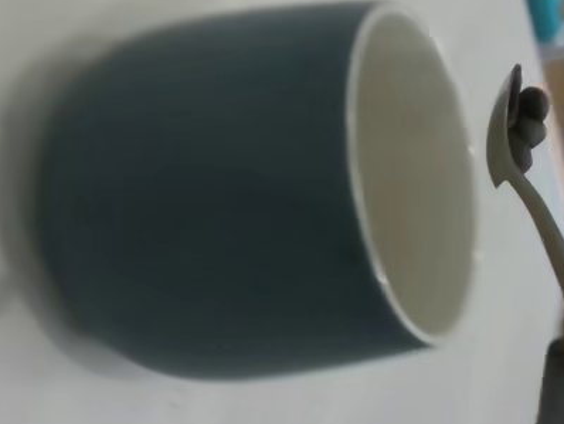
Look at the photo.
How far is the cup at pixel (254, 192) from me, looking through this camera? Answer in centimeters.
Maybe 17.7 cm.
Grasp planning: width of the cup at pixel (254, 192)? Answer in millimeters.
Just about 114 mm.
